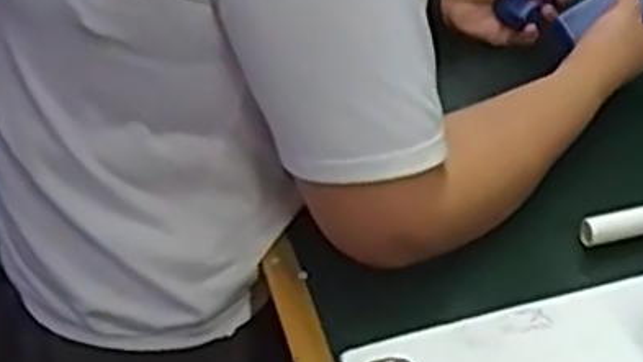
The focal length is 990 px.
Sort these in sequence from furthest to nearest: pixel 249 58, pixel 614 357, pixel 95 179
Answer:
pixel 95 179 → pixel 249 58 → pixel 614 357

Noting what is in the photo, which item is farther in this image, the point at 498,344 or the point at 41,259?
the point at 41,259

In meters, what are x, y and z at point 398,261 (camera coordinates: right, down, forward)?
(0.054, 0.056, 0.691)

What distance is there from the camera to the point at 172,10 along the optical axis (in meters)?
0.610

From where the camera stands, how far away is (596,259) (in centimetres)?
69.8

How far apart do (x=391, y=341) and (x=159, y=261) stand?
7.84 inches

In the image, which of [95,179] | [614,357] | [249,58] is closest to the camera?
[614,357]

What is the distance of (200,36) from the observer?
0.627 meters

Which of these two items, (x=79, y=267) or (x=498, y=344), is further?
(x=79, y=267)

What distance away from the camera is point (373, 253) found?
0.685 m

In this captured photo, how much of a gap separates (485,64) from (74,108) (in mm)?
428

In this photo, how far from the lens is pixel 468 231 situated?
69.9 centimetres

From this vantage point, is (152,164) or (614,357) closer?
(614,357)

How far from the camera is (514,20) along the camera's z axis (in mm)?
917

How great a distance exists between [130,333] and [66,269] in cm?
6.6

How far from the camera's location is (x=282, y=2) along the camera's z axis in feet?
1.974

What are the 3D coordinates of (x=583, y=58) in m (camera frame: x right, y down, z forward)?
(0.208, -0.099, 0.776)

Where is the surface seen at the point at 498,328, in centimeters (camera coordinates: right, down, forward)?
(11.0, 9.2, 60.8)

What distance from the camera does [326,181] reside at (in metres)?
0.628

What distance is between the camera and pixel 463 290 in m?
0.665

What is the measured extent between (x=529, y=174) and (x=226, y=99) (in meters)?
0.222

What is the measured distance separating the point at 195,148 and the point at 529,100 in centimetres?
24.6

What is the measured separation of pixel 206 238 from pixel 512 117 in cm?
23.7
